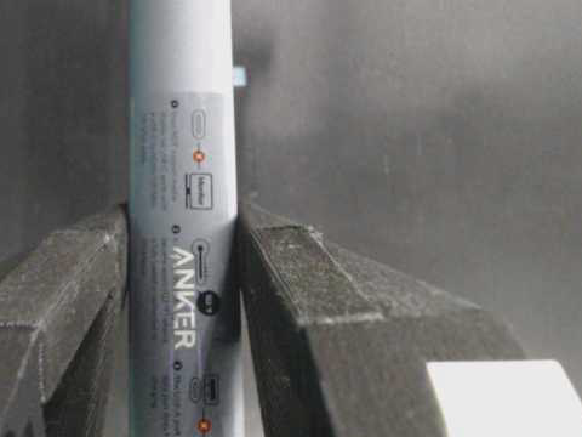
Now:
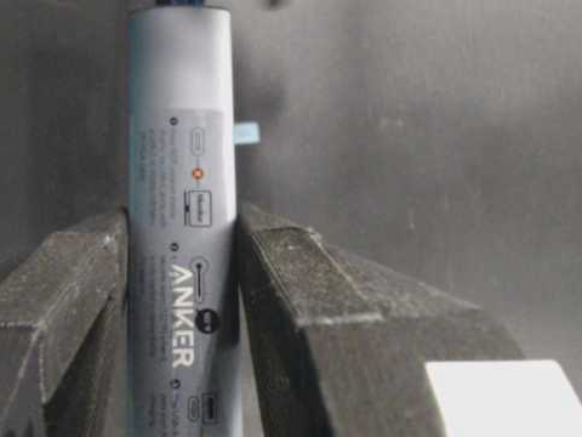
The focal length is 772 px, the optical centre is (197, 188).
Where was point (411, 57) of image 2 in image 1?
[397, 13]
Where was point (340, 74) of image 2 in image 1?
[328, 29]
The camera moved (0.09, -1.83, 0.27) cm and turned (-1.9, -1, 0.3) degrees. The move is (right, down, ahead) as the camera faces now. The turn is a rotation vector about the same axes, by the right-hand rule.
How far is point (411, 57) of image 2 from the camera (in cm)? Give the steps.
Same point in image 1: (397, 13)
Lens distortion: small
Without the rotation = (397, 13) rotated by (1.9, 1, -0.3) degrees = (412, -16)
Disparity in y = -16 - 57 = -73 px
Pixels from centre = -16 - 188 = -204 px
Depth = (focal length * move down - pixels from centre * move ahead) / disparity = (772 * (-1.83) - (-204) * 0.27) / (-73) = (-1412.76 - (-55.08)) / (-73) = -1357.68 / (-73) = 18.6 cm
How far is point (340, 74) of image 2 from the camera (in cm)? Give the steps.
Same point in image 1: (328, 29)
Lens distortion: small
Without the rotation = (328, 29) rotated by (1.9, 1, -0.3) degrees = (342, 1)
Disparity in y = 1 - 74 = -73 px
Pixels from centre = 1 - 188 = -187 px
Depth = (focal length * move down - pixels from centre * move ahead) / disparity = (772 * (-1.83) - (-187) * 0.27) / (-73) = (-1412.76 - (-50.49)) / (-73) = -1362.27 / (-73) = 18.7 cm
